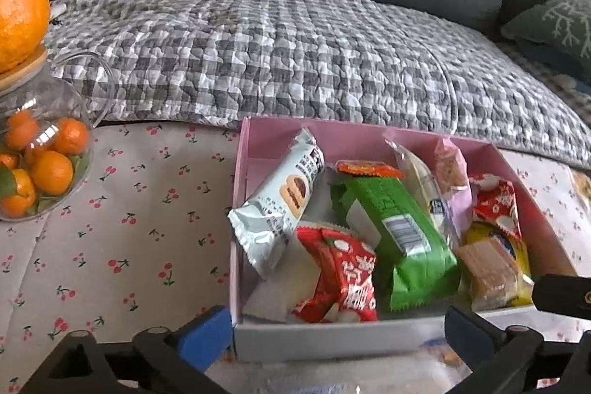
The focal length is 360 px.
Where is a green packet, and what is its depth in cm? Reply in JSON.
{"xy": [417, 271], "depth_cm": 21.5}
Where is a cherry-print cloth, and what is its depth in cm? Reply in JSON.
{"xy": [135, 253], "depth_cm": 23.3}
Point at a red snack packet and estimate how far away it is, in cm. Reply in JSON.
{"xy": [495, 205], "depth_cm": 27.5}
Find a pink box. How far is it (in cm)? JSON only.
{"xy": [264, 140], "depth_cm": 30.5}
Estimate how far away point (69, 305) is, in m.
0.192
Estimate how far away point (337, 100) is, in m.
0.346
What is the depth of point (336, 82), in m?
0.350
